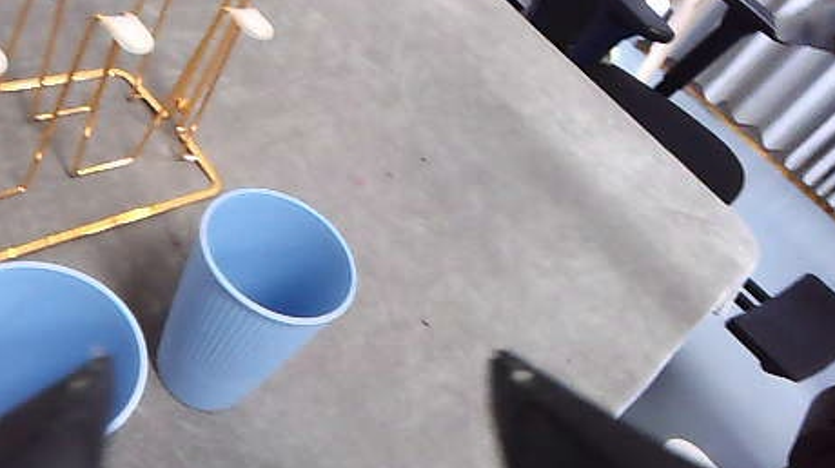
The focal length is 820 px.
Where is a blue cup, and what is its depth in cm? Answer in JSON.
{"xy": [271, 276], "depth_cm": 44.9}
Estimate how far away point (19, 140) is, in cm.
52.4
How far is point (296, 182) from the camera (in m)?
0.614
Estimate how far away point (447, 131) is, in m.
0.751
